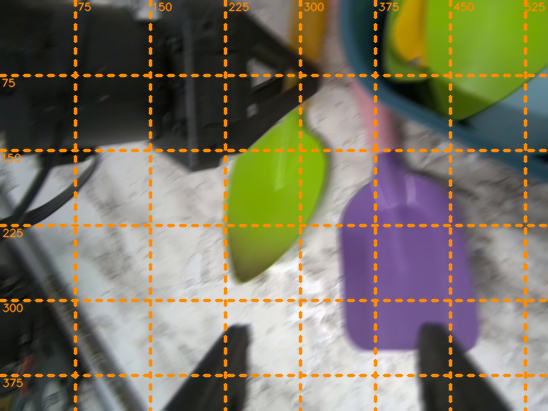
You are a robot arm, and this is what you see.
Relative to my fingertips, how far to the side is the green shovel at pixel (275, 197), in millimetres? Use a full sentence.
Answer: Relative to the jaws, the side-to-side position of the green shovel at pixel (275, 197) is 35 mm to the left.
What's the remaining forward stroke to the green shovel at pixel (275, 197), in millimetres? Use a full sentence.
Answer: Moving straight along its axis, the tool tip reaches the level of the green shovel at pixel (275, 197) after 131 mm.
